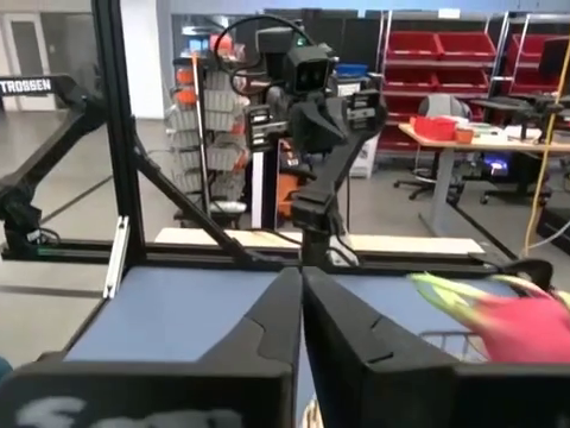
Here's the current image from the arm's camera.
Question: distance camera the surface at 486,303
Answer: In this image, the depth of the surface at 486,303 is roughly 14.4 in.

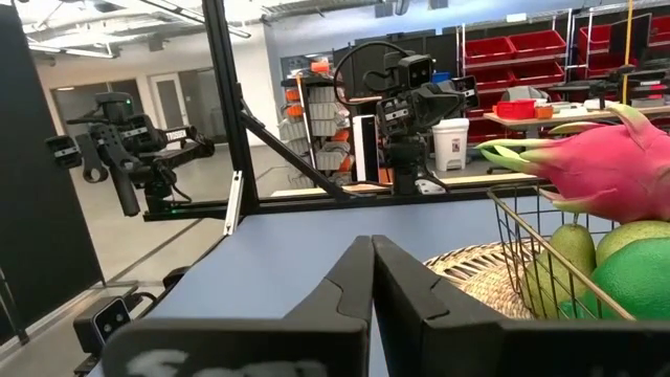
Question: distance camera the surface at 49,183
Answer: In this image, the depth of the surface at 49,183 is roughly 80.4 in.

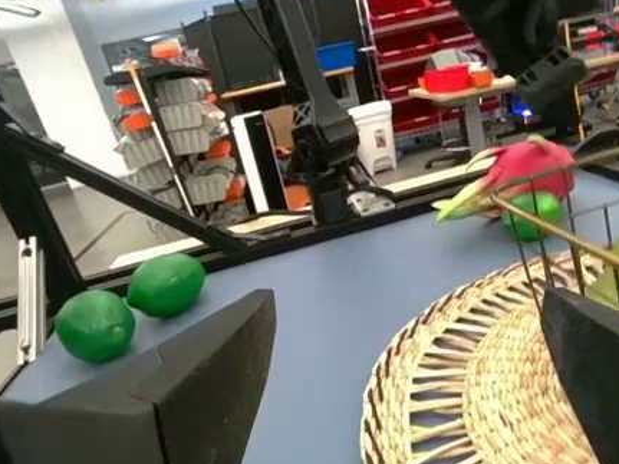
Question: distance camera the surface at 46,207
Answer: In this image, the depth of the surface at 46,207 is roughly 23.8 in.

